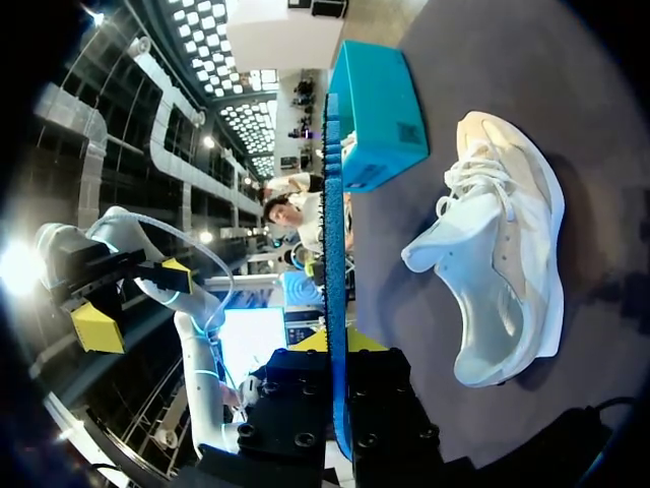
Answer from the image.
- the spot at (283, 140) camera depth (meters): 6.60
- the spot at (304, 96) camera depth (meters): 5.46
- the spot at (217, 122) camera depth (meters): 6.16
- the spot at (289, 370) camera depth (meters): 0.07
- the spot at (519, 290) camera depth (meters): 0.11
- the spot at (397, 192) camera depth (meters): 0.49
